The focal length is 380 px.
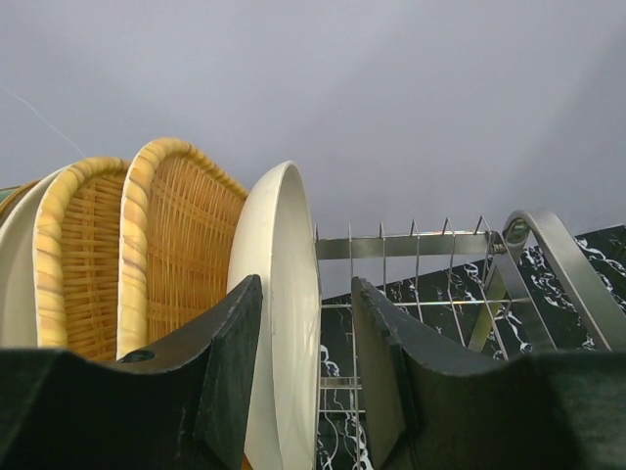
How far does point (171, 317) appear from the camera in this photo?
0.205m

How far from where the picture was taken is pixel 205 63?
0.426m

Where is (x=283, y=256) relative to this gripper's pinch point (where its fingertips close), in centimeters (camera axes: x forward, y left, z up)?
(13.8, 2.2, 0.6)

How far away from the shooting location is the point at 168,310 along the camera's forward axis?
20.4cm

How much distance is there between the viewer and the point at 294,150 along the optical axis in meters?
0.527

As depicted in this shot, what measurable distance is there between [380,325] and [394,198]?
55.4 centimetres

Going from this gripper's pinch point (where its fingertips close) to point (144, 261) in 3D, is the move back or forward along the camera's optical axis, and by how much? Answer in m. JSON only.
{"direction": "forward", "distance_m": 0.022}

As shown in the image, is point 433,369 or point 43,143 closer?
point 433,369

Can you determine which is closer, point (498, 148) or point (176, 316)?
point (176, 316)

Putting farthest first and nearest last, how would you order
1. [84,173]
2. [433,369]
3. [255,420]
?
[84,173]
[255,420]
[433,369]

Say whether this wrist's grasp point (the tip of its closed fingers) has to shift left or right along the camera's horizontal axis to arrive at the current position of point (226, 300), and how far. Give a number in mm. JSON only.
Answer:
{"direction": "left", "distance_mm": 25}

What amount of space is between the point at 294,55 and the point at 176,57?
0.133 metres

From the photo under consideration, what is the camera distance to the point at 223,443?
87 millimetres

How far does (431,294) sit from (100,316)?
2.157ft

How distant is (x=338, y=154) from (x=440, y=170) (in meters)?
0.183

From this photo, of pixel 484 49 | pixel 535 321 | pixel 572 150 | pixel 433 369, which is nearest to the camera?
pixel 433 369

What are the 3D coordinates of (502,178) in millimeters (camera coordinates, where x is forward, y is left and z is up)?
(662, -328, 105)

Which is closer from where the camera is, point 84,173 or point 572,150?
point 84,173

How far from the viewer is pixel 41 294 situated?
16.2 cm

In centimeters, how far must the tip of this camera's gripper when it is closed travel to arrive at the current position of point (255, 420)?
6.3

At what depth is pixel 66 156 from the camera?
45.6 cm

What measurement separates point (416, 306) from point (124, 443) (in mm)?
724

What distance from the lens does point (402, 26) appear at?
45.2cm

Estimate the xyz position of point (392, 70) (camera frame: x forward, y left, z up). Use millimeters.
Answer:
(486, -100, 214)

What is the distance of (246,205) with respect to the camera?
200 mm

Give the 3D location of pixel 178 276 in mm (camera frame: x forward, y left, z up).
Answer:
(218, 78, -22)

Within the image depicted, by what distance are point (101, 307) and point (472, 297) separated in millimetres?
688
